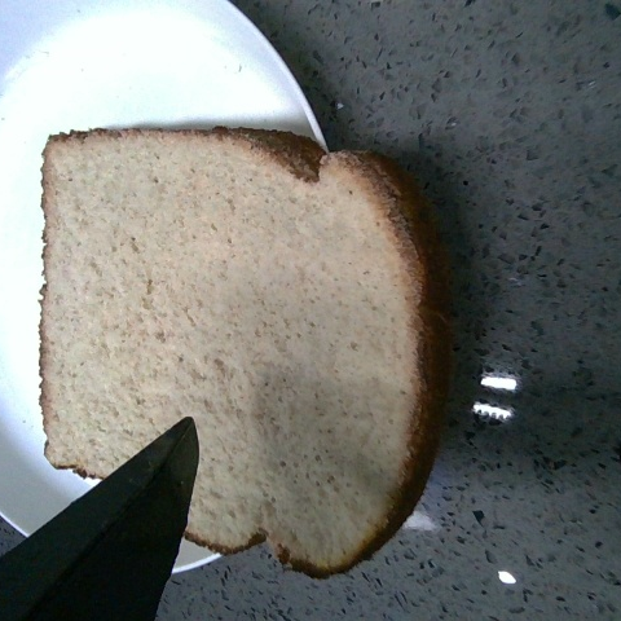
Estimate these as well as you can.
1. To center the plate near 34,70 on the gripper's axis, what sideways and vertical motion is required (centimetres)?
Left by 11.4 cm, up by 5.6 cm
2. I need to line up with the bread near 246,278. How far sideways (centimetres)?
Left by 3.4 cm
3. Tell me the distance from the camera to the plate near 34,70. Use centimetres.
~16.7 cm
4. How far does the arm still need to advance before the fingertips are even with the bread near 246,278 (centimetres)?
~3.3 cm
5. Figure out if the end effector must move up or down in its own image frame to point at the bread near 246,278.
Up
